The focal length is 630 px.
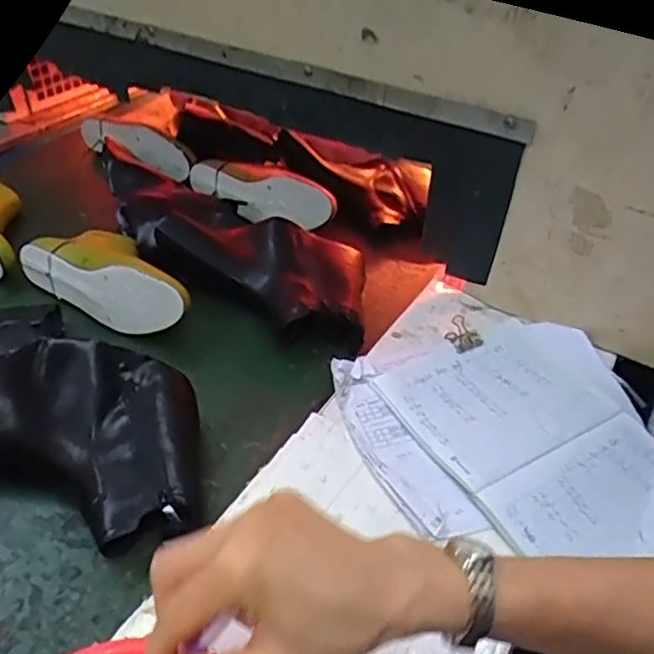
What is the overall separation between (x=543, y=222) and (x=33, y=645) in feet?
1.961

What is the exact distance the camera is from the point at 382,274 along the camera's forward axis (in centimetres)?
85.2

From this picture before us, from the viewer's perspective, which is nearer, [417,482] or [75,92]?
[417,482]

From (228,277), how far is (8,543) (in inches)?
14.42

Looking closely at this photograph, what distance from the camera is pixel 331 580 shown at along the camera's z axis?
0.296 meters

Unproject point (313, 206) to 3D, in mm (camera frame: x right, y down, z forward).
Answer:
(-19, -165, 867)

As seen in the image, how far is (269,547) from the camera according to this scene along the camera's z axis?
29.8 centimetres

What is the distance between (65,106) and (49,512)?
894mm

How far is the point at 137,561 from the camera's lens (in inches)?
20.63

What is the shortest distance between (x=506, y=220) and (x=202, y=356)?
38.0 cm

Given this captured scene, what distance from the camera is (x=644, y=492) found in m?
0.568

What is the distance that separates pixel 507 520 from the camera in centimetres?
52.9

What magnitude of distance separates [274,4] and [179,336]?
389mm

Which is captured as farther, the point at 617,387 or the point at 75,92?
the point at 75,92

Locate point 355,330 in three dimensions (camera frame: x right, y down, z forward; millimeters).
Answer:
(33, 4, 711)

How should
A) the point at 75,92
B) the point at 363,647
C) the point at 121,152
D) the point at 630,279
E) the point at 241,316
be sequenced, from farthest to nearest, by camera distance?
the point at 75,92 → the point at 121,152 → the point at 241,316 → the point at 630,279 → the point at 363,647

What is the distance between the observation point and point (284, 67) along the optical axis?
730 mm

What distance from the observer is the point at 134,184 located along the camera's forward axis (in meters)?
0.903

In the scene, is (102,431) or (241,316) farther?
(241,316)

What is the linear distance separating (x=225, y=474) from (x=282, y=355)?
18.0cm

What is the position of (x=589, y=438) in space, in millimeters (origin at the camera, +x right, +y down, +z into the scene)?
(249, 106, 601)

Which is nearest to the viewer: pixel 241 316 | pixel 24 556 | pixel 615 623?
pixel 615 623

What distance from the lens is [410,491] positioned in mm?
546
